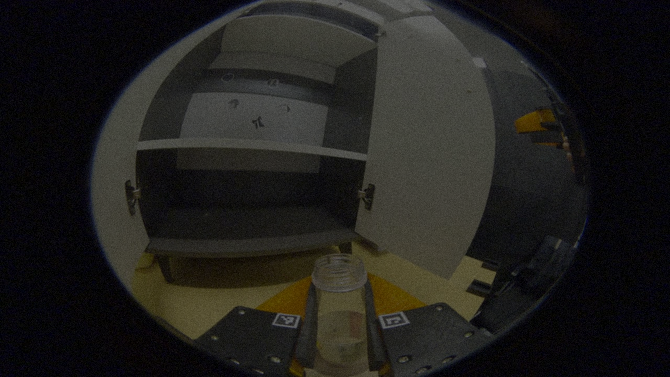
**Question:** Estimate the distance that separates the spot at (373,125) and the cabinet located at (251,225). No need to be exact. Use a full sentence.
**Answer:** The distance from the spot at (373,125) to the cabinet located at (251,225) is 38 centimetres.

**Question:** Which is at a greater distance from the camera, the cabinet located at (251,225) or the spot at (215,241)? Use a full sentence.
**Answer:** Of the cabinet located at (251,225) and the spot at (215,241), the one with the larger depth is the cabinet located at (251,225).

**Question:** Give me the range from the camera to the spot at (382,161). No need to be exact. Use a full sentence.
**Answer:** The range from the camera to the spot at (382,161) is 32 centimetres.

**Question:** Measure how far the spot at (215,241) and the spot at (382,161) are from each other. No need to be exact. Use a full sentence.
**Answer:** A straight line from the spot at (215,241) to the spot at (382,161) would be 38 centimetres long.

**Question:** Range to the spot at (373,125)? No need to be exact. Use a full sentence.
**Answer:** The spot at (373,125) appears at a camera distance of 35 centimetres.

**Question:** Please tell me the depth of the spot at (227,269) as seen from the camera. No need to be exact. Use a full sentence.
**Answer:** The z-distance from the camera to the spot at (227,269) is 29 centimetres.

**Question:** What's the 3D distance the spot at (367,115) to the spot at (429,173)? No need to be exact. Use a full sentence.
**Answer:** Between the spot at (367,115) and the spot at (429,173), the distance is 25 centimetres.

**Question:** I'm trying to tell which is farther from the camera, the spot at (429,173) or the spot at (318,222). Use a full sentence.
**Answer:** Between the spot at (429,173) and the spot at (318,222), the more distant from the lens is the spot at (318,222).

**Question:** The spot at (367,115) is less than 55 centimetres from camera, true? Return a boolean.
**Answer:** true

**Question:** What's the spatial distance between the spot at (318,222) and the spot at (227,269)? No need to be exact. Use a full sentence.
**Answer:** Going straight from the spot at (318,222) to the spot at (227,269) covers 27 centimetres.

